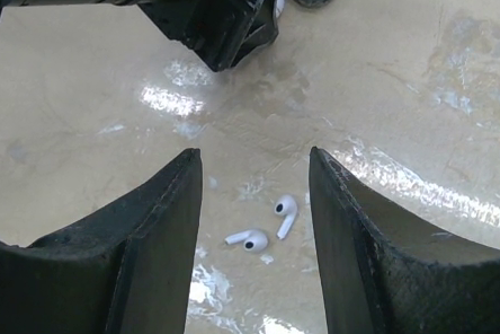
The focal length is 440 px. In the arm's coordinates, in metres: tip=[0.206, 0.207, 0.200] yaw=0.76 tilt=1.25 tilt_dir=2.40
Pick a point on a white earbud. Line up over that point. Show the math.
White earbud: pixel (285, 208)
Going straight down, the gripper lands at: (311, 219)
Error right in the picture ~ -0.017 m
Error up in the picture ~ 0.008 m
Picture right, in the arm's axes = (cos(yaw), sin(yaw)) = (cos(0.76), sin(0.76)) = (0.725, 0.689)
Picture up, in the arm's axes = (-sin(yaw), cos(yaw)) = (-0.689, 0.725)
Move = error right * picture right + error up * picture up = -0.017 * (0.725, 0.689) + 0.008 * (-0.689, 0.725) = (-0.018, -0.006) m
Target = tip + move = (0.206, 0.207) + (-0.018, -0.006) = (0.188, 0.201) m
Distance to move = sqrt((-0.018)**2 + (-0.006)**2) = 0.019 m
Already lined up (within 0.02 m)? 0.019 < 0.02, so yes
